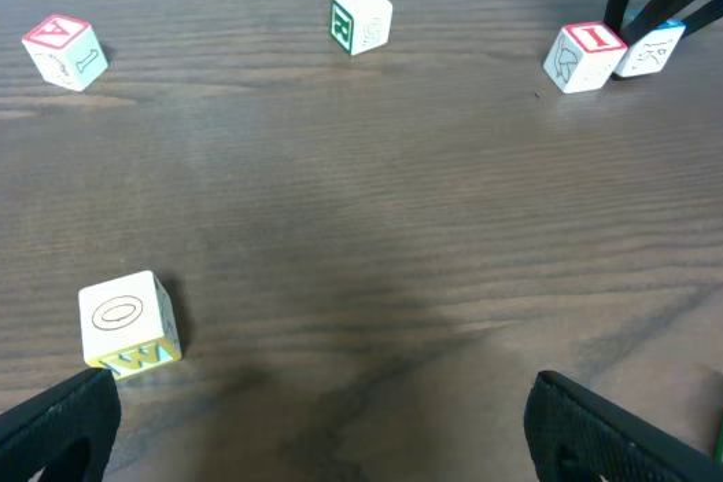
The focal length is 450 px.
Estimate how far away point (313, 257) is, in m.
0.221
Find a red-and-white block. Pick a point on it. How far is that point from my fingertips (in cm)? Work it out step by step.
Where the fingertips would meet: at (314, 393), depth ≈ 9.5 cm
Red-and-white block: at (587, 50), depth ≈ 26.5 cm
Forward = object depth − fingertip depth = 26.5 − 9.5 = 17.0 cm
Right of the fingertips ≈ 16.3 cm
Down from the fingertips ≈ -14.5 cm
Distance = √(forward² + right² + down²) = √(17.0² + 16.3² + (-14.5)²) = 27.7 cm
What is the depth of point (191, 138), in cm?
26.2
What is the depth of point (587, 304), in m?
0.210
